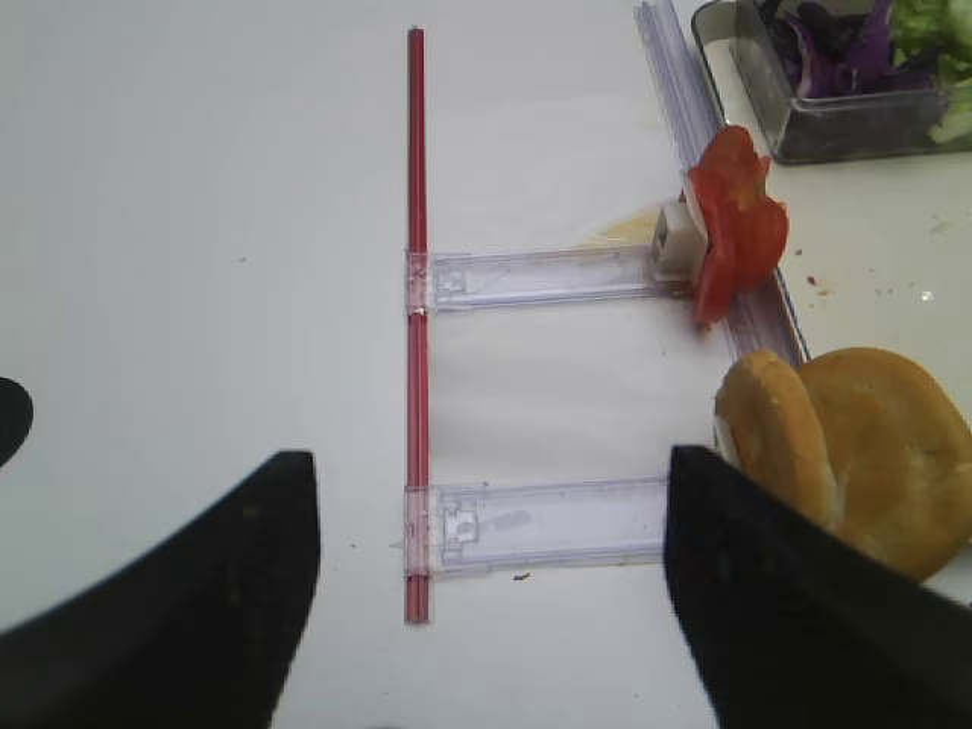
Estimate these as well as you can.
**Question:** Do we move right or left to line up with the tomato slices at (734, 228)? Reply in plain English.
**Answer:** The tomato slices at (734, 228) is positioned to the gripper's right.

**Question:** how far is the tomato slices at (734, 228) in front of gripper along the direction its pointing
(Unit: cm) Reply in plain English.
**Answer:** The along-axis distance from the fingertips to the tomato slices at (734, 228) works out to 24.9 cm.

